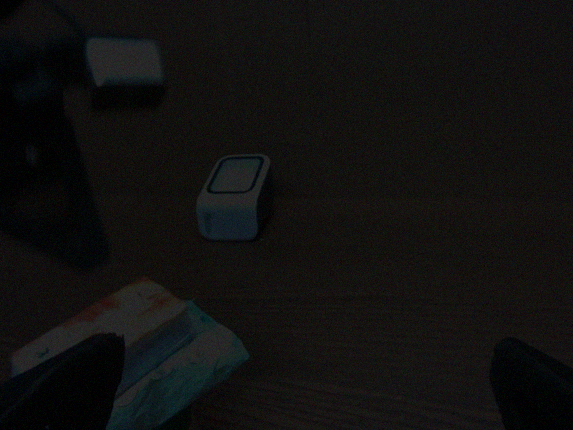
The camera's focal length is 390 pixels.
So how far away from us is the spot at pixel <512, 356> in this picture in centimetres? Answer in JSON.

{"estimate_cm": 8.3}

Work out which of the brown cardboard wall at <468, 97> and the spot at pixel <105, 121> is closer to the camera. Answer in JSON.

{"estimate": "brown cardboard wall at <468, 97>"}

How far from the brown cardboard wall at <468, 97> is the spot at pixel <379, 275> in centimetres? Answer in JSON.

{"estimate_cm": 28.5}

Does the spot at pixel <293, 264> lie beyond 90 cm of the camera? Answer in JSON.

{"estimate": false}

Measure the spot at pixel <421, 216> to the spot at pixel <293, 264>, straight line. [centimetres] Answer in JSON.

{"estimate_cm": 20.3}

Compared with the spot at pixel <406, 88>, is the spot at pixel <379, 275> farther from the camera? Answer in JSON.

{"estimate": false}

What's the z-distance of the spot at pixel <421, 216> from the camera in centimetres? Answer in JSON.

{"estimate_cm": 53.9}

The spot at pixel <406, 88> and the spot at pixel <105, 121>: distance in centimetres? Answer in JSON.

{"estimate_cm": 54.1}

